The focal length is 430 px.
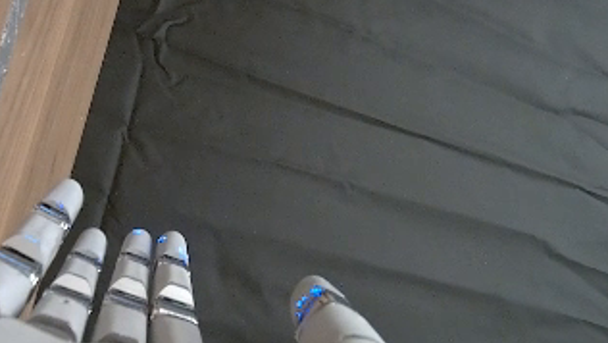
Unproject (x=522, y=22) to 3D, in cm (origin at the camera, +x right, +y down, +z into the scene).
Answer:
(28.6, -18.2, 74.3)

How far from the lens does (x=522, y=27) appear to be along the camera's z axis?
0.74 meters

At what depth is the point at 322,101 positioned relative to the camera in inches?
23.56

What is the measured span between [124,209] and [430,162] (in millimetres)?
400

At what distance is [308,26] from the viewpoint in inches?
24.28

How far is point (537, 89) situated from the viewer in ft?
2.38

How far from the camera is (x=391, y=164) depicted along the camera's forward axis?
614mm

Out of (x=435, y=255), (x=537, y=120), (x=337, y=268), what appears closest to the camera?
(x=337, y=268)

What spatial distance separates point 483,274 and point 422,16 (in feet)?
1.08

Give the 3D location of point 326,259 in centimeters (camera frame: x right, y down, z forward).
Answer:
(2.4, 10.1, 54.9)

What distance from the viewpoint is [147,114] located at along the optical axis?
0.51 meters

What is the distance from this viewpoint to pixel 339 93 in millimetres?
610

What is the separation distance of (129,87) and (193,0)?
13.5 centimetres

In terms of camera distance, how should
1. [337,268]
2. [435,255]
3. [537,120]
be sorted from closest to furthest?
[337,268], [435,255], [537,120]

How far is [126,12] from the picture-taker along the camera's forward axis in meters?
0.53

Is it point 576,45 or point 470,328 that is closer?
point 470,328

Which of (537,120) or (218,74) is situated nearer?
(218,74)

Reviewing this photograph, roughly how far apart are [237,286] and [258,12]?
1.069 ft

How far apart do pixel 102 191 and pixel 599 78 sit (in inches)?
27.87

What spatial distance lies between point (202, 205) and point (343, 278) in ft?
0.63

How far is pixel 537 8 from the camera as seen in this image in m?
0.76

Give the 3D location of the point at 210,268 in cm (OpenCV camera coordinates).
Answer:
(-10.9, 10.5, 49.2)

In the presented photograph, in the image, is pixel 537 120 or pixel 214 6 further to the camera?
pixel 537 120
